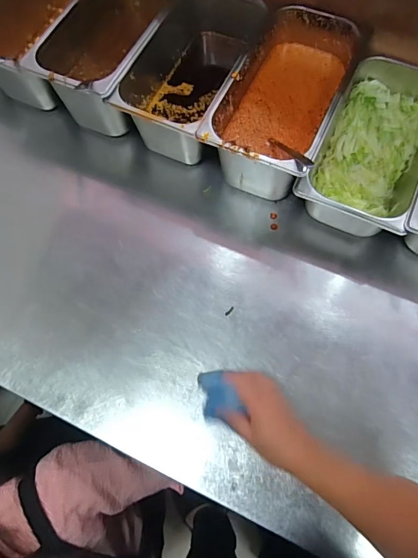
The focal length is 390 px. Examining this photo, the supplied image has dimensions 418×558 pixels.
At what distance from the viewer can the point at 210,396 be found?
0.546 meters

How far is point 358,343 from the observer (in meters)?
0.600

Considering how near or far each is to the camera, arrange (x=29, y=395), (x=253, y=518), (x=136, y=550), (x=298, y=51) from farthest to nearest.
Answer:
1. (x=136, y=550)
2. (x=298, y=51)
3. (x=29, y=395)
4. (x=253, y=518)

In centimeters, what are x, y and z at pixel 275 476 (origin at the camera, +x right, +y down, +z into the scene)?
(9.2, 27.2, 54.2)

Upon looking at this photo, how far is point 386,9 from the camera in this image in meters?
0.597

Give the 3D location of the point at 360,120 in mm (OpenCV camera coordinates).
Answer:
(262, -274, 666)

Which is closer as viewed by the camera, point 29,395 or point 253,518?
point 253,518

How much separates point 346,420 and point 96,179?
0.656 meters

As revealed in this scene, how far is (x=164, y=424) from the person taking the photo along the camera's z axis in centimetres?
57.6

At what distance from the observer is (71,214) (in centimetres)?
77.1

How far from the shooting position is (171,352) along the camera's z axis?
1.990 feet

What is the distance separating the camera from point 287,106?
0.649 metres

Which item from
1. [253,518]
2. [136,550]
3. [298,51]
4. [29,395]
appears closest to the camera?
[253,518]

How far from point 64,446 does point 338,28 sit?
2.796ft

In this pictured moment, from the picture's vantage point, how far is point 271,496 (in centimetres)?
53.3

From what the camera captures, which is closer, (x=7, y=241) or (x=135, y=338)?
(x=135, y=338)

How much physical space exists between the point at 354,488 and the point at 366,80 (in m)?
0.640

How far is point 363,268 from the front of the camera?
63.9 cm

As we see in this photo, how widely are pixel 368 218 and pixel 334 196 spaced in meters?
0.107

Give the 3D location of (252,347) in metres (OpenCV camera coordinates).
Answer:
(0.067, 0.106, 0.604)

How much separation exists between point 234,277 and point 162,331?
0.470 ft

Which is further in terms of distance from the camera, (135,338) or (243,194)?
(243,194)

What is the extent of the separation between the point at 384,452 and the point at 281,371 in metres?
0.180
